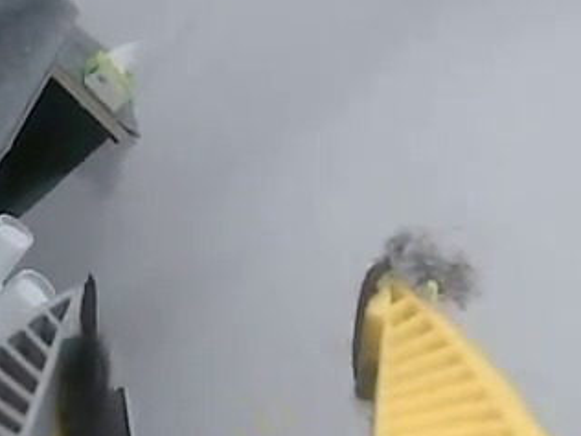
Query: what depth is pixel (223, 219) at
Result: 58.6 in.
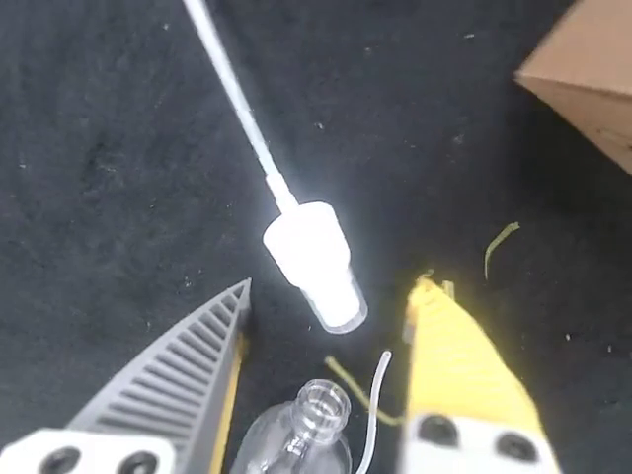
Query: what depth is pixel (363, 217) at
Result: 6.0 in.
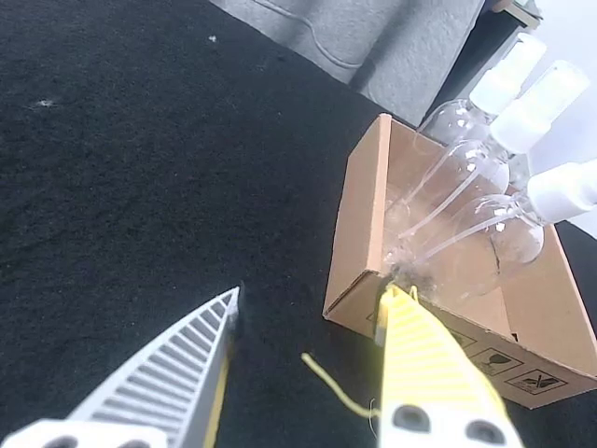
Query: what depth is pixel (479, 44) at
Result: 48.9 in.
